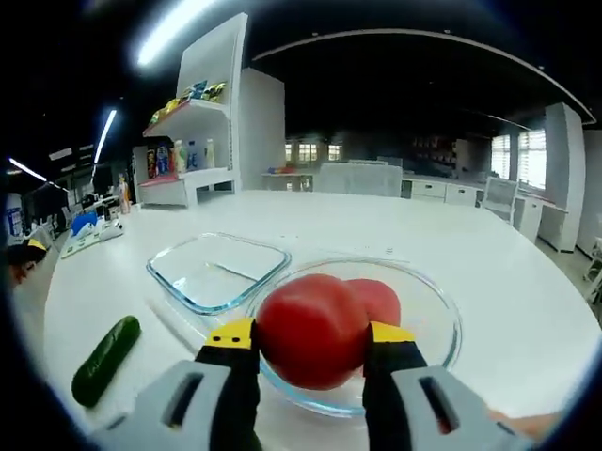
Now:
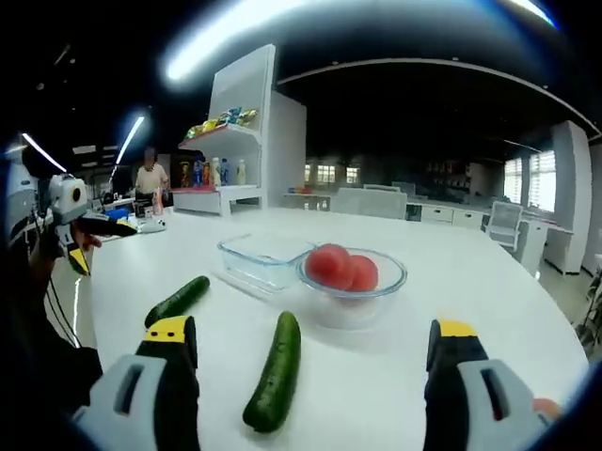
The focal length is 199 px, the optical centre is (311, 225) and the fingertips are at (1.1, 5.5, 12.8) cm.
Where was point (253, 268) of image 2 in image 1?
[181, 307]
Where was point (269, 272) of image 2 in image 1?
[199, 320]
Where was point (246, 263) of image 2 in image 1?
[176, 296]
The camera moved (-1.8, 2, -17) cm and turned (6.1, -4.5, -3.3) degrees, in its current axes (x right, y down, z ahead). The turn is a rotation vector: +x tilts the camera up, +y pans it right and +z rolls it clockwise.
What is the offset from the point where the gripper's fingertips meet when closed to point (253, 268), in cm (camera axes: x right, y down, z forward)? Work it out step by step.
Same point in image 1: (181, 307)
Lens distortion: too large to triangulate
Estimated depth ≈ 33.5 cm
Right of the camera ≈ -10.3 cm
Down from the camera ≈ 7.5 cm
From the fingertips = (right, down, depth) - fingertips = (-10.3, 7.5, 33.5) - (1.1, 5.5, 12.8) = (-11.4, 2.0, 20.7) cm
Between the fingers? no
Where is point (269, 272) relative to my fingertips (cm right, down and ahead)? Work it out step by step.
Same point in image 1: (199, 320)
Lens distortion: too large to triangulate
Estimated depth ≈ 31.1 cm
Right of the camera ≈ -6.8 cm
Down from the camera ≈ 7.5 cm
From the fingertips = (right, down, depth) - fingertips = (-6.8, 7.5, 31.1) - (1.1, 5.5, 12.8) = (-7.9, 2.0, 18.3) cm
Between the fingers? no
